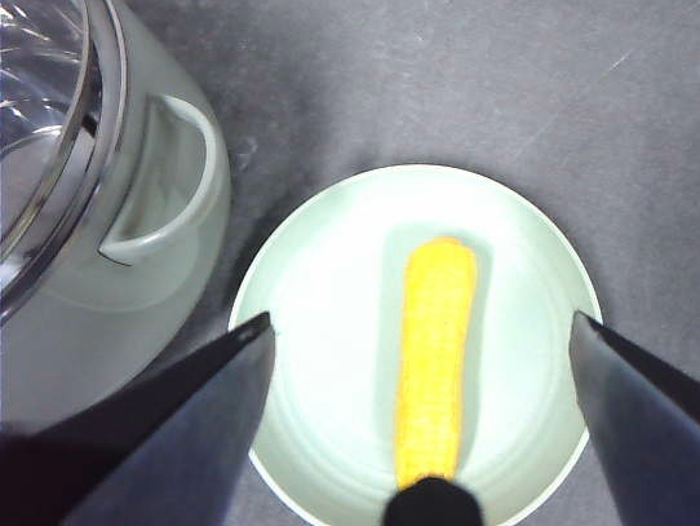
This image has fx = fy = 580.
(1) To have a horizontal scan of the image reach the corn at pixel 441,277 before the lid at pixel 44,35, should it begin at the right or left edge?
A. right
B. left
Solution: A
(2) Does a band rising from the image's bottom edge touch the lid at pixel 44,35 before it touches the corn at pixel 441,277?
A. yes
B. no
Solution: B
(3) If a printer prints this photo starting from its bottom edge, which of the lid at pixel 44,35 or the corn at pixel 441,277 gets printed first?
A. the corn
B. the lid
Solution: A
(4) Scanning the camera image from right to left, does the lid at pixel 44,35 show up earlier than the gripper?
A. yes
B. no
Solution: B
